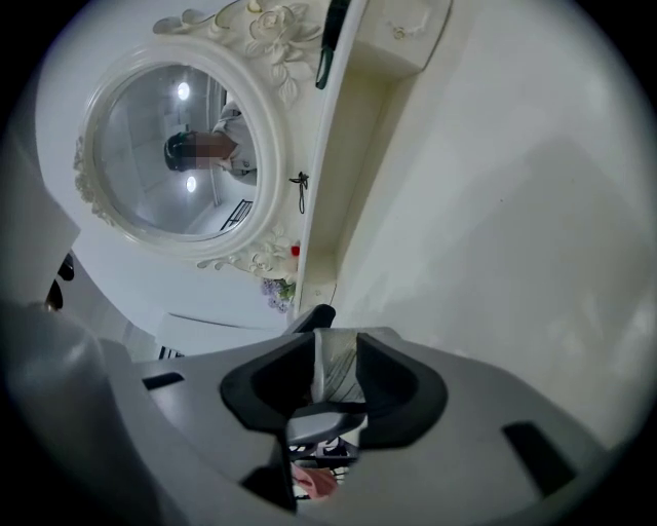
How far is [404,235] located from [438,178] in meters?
0.059

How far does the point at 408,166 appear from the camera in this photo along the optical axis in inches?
5.19

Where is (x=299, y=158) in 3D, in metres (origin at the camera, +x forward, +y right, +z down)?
(0.238, -0.056, -0.176)

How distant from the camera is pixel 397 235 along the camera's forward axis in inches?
5.85

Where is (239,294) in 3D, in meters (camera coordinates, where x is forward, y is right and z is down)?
(0.632, -0.414, 0.155)

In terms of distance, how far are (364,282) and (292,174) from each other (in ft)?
0.734

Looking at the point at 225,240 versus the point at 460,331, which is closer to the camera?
the point at 460,331

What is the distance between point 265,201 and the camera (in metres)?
0.278

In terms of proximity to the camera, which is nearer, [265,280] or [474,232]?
[474,232]

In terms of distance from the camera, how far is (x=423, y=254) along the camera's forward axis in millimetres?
114

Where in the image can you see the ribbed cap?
(334, 366)

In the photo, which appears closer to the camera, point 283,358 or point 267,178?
point 283,358

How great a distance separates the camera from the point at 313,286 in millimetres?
337

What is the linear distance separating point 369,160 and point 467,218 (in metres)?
0.200

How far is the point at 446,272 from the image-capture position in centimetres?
9.2

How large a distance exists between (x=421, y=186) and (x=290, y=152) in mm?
220

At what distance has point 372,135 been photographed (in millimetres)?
211

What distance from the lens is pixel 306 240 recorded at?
23.8cm
